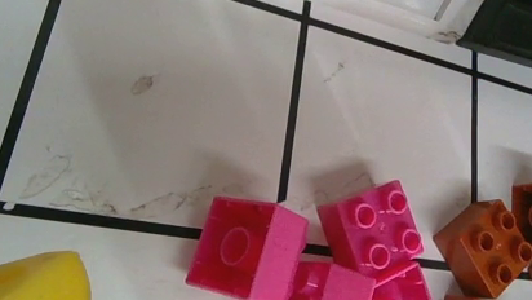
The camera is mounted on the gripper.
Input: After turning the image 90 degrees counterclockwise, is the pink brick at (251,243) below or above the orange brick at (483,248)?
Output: below
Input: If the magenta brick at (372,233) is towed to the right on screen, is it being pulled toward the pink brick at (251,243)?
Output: no
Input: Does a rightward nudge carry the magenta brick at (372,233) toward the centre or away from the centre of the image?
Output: away from the centre
